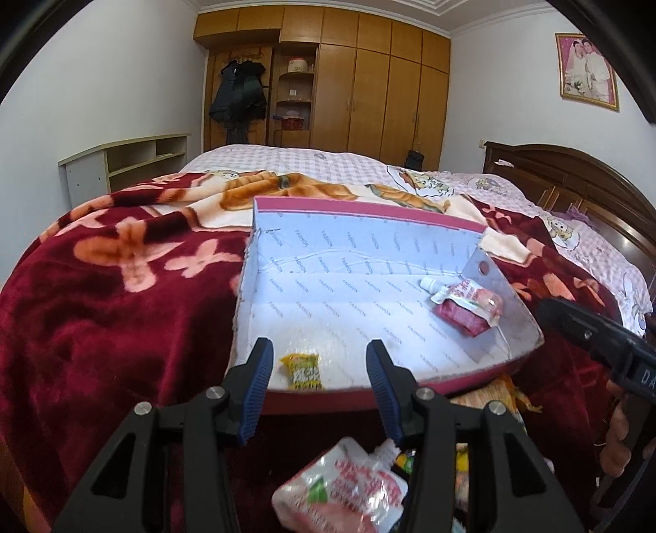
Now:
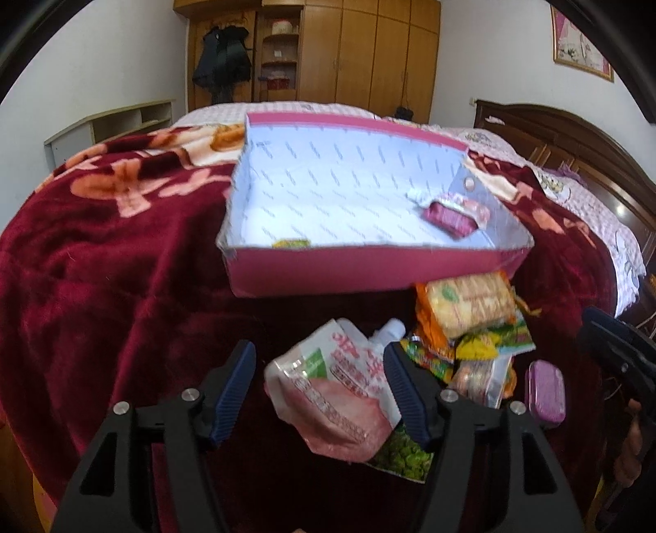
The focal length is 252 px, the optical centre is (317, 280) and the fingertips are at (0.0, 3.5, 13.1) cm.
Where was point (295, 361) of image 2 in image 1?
[300, 489]
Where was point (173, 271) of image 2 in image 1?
[179, 380]
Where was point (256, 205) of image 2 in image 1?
[264, 299]
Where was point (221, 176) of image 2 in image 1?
[229, 254]
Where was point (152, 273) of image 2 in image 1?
[160, 377]
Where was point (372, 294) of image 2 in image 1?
[378, 411]
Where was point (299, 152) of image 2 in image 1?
[310, 240]
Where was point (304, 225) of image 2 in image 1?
[313, 329]
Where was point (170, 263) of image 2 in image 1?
[177, 372]
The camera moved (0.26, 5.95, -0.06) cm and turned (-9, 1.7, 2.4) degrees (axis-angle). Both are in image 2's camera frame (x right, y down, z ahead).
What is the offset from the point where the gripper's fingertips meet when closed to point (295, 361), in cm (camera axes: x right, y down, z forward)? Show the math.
Same point in image 1: (300, 489)
Lens distortion: too large to triangulate
Depth by eye ≈ 12.4 cm
Right of the camera ≈ -1.1 cm
Down from the camera ≈ 4.2 cm
From the fingertips = (right, down, depth) - fingertips = (-1.1, 4.2, 12.4) - (0.0, 3.5, 13.1) = (-1.1, 0.7, -0.7) cm
Would the fingertips close on that exact spot? yes
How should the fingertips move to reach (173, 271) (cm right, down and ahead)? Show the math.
Same point in image 1: (179, 380)
Lens distortion: too large to triangulate
Depth by eye ≈ 16.1 cm
Right of the camera ≈ -10.4 cm
Down from the camera ≈ -0.7 cm
From the fingertips = (right, down, depth) - fingertips = (-10.4, -0.7, 16.1) - (0.0, 3.5, 13.1) = (-10.4, -4.2, 3.0) cm
Would the fingertips close on that exact spot? no
